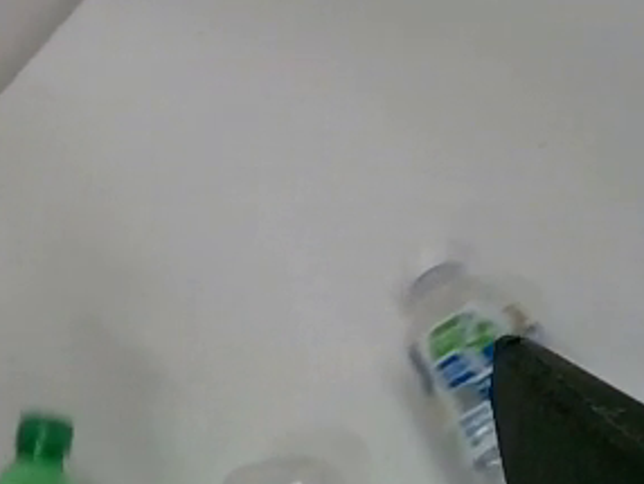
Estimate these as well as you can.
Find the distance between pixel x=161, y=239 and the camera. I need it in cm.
64.5 cm

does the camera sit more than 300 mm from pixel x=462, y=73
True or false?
true

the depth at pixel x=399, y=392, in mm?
518 mm

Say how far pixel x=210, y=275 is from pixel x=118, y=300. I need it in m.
0.075 m

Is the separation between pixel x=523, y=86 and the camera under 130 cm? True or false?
true

